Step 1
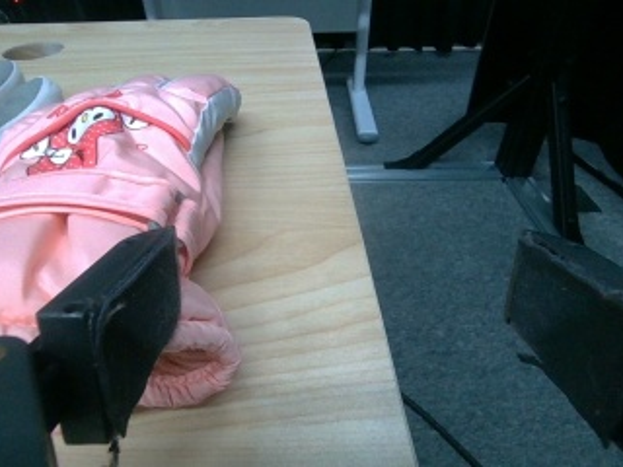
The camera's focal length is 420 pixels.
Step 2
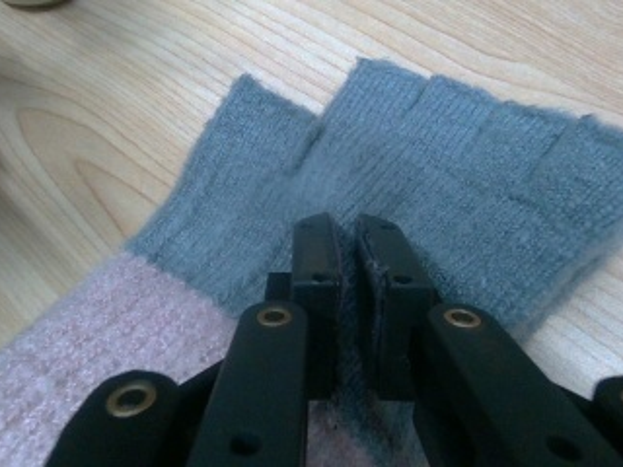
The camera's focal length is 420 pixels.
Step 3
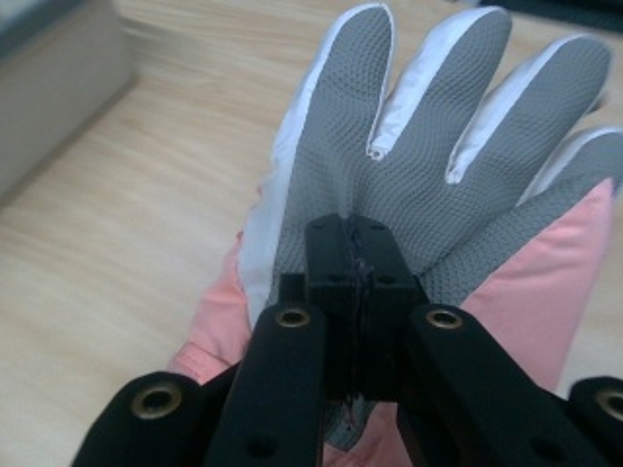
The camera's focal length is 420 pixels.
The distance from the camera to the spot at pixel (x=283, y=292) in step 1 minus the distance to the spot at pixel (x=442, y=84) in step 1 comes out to -166.5 centimetres.
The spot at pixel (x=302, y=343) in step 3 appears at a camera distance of 6.5 centimetres.
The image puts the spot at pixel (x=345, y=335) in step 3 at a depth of 8.2 centimetres.
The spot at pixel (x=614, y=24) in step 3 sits 36.8 centimetres from the camera.
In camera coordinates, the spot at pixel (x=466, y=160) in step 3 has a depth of 13.8 centimetres.
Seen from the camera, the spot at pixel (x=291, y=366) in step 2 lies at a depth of 5.9 centimetres.
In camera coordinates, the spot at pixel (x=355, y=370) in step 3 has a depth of 8.4 centimetres.
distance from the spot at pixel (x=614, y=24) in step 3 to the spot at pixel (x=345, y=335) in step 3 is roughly 43.1 centimetres
